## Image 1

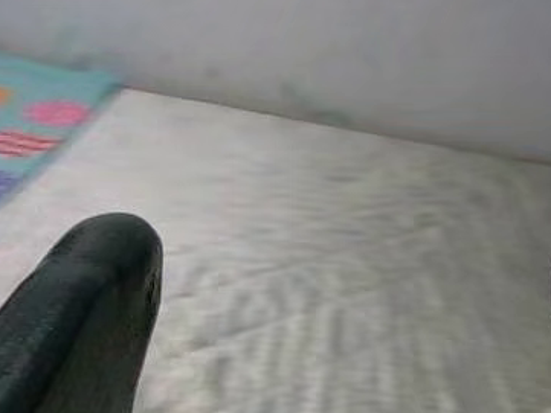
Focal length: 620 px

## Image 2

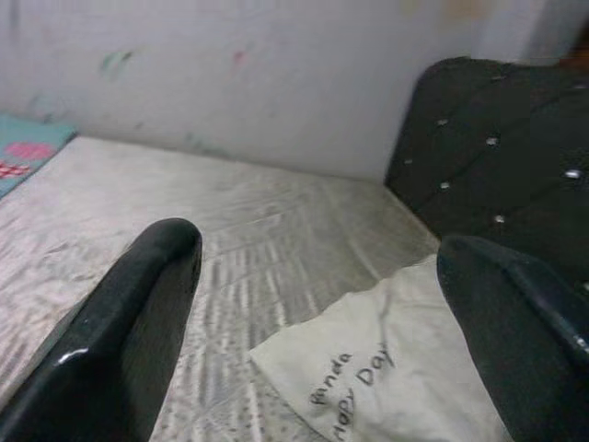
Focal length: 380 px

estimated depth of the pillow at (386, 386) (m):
0.459
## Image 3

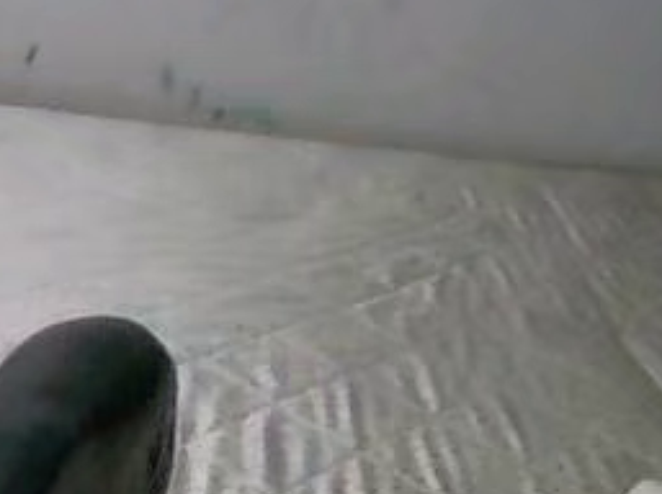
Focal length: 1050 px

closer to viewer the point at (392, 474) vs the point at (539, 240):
point at (392, 474)
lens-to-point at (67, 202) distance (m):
1.213
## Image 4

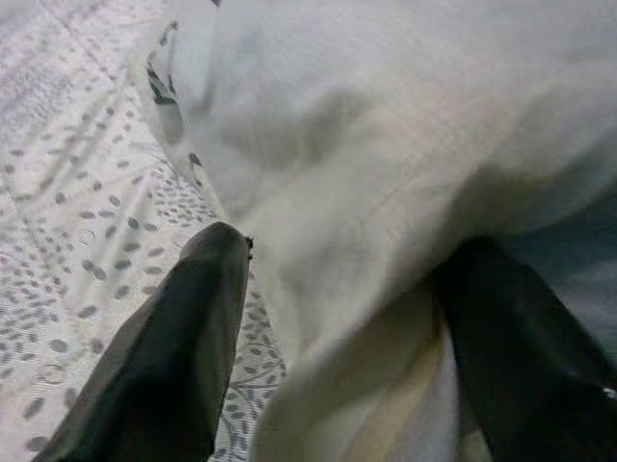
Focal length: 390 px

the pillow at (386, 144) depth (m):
0.071
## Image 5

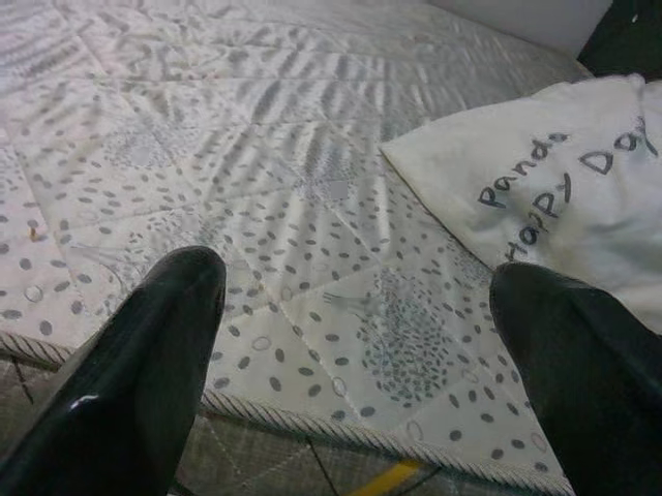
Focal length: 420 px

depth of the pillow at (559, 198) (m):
0.306
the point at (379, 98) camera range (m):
0.577
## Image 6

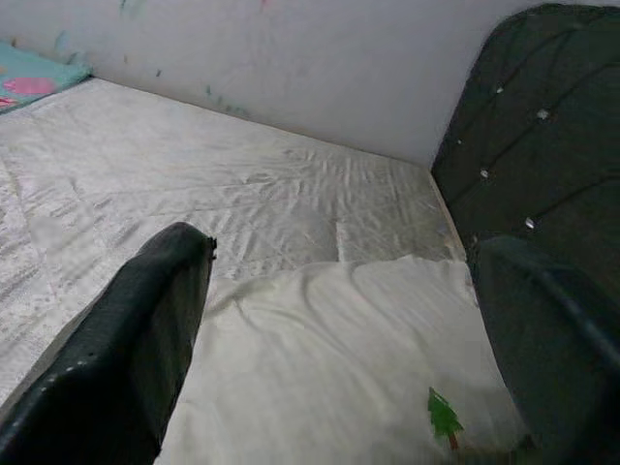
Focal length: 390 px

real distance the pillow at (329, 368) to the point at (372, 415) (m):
0.056
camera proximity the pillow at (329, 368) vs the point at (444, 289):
pillow at (329, 368)
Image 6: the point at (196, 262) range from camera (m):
0.086
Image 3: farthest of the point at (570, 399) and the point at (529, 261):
point at (529, 261)
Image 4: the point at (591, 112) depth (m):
0.065
